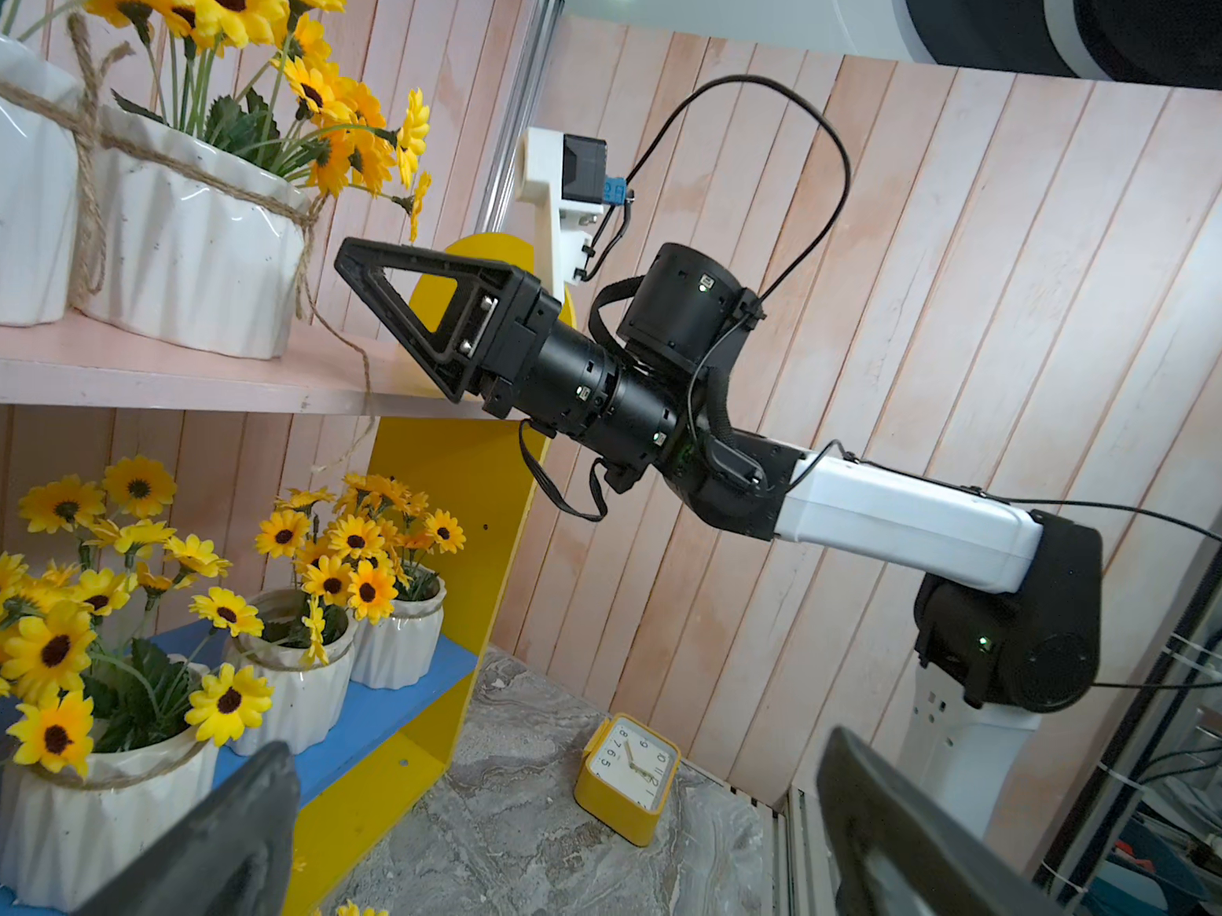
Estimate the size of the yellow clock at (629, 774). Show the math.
True span ≈ 12.9 cm
Opposite edges: (601, 820), (655, 734)
Apparent span = √((655 - 601)² + (820 - 734)²) = 102 px
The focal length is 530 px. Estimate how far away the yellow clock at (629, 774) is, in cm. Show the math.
Distance from the camera = focal length × true span / apparent span = 530 × 12.9 / 102 = 67.0 cm
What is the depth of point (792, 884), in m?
0.60
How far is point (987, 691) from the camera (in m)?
0.37
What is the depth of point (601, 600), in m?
0.86
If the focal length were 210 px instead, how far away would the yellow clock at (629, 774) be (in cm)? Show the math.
Distance from the camera = focal length × true span / apparent span = 210 × 12.9 / 102 = 26.6 cm
